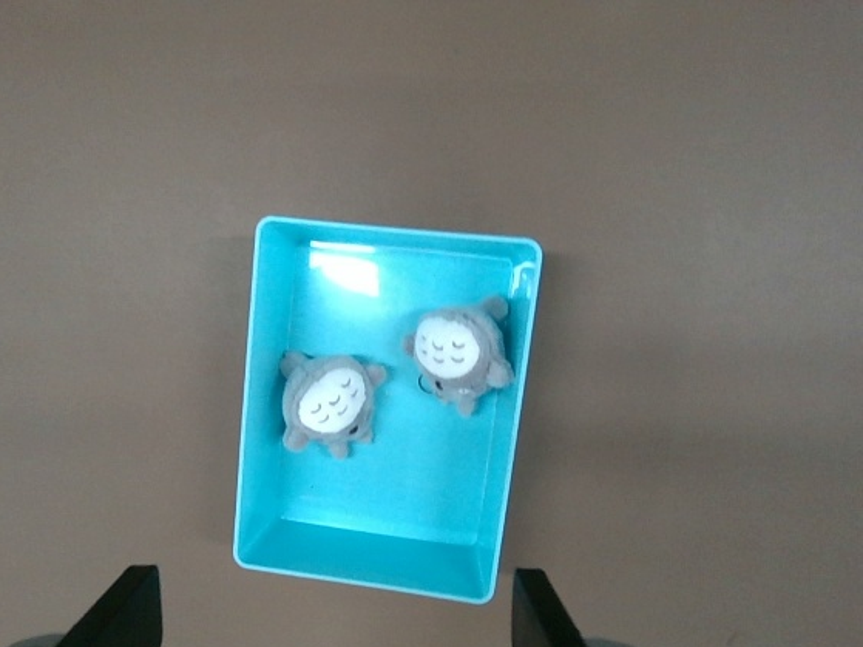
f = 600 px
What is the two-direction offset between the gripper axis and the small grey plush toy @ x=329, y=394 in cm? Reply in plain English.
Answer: The horizontal and vertical correction to target the small grey plush toy @ x=329, y=394 is 3.2 centimetres to the left and 1.1 centimetres up.
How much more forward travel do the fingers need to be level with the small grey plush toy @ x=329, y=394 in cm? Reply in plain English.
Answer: The forward distance from the fingertips along the gripper's axis to the small grey plush toy @ x=329, y=394 is 39.8 centimetres.
